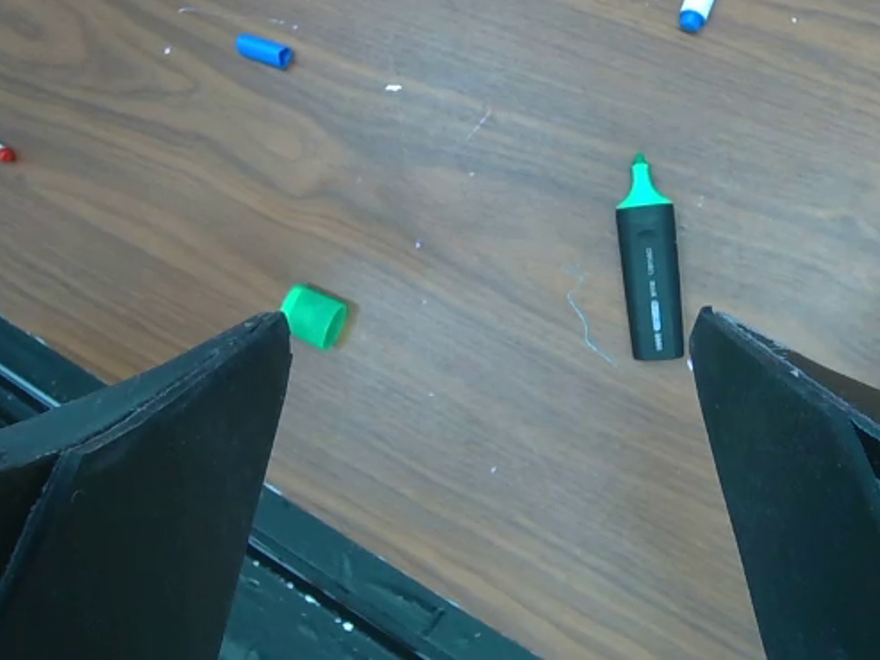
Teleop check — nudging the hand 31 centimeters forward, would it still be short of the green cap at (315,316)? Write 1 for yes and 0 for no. 0
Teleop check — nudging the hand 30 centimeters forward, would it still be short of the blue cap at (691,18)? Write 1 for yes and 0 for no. 0
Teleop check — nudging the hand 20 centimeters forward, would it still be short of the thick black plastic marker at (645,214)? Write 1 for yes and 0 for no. 0
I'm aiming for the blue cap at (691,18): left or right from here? Right
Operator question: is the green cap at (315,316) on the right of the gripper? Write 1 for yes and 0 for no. 0
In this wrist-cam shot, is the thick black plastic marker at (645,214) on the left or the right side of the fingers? Right
